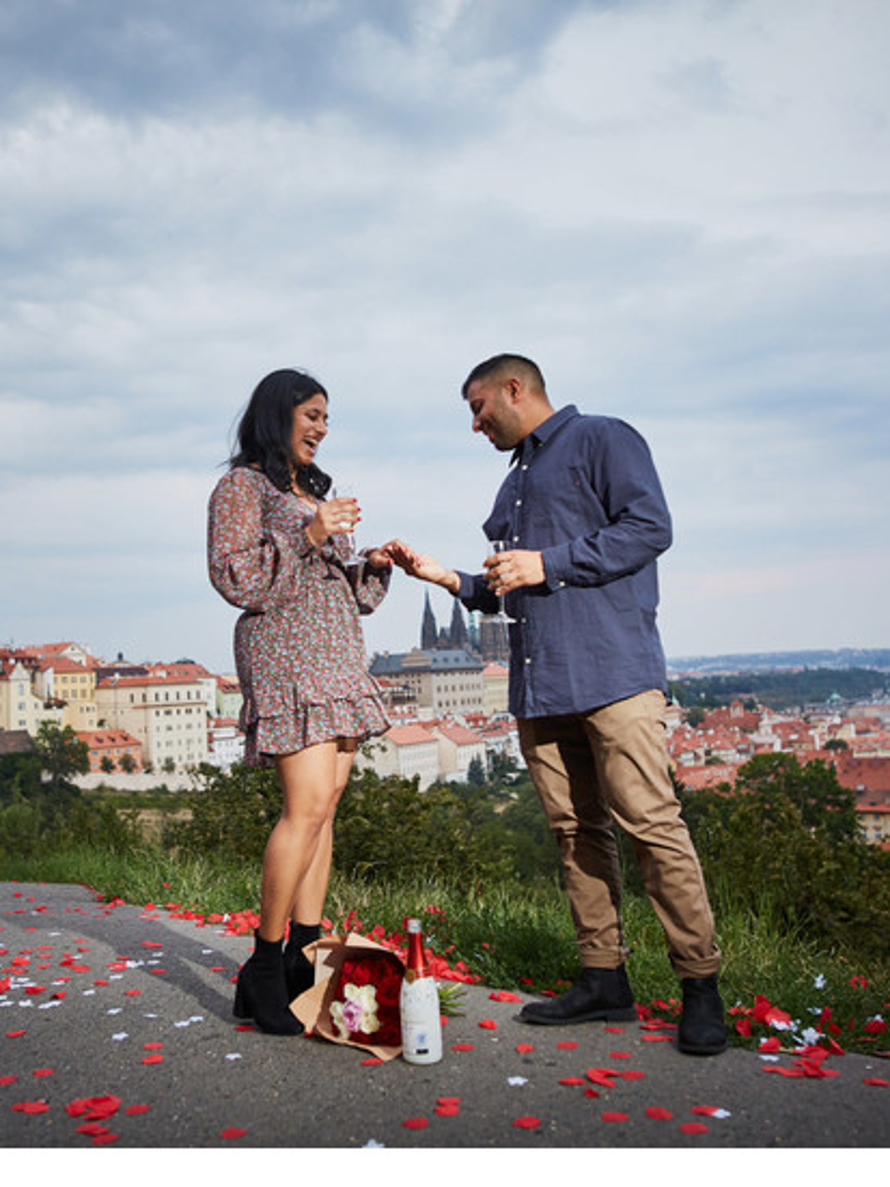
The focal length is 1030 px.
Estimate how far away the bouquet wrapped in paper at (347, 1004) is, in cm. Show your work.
Edges: (352, 933), (352, 1048)
Real size ≈ 29.4 cm
Size in the image = 1048 - 933 = 115 px
Distance = focal length · real size / size in the image = 1030 · 29.4 / 115 = 263.3 cm
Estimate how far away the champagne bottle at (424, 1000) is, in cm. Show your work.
Edges: (416, 918), (423, 1064)
Real size ≈ 35.4 cm
Size in the image = √((423 - 416)² + (1064 - 918)²) = 146 px
Distance = focal length · real size / size in the image = 1030 · 35.4 / 146 = 249.7 cm
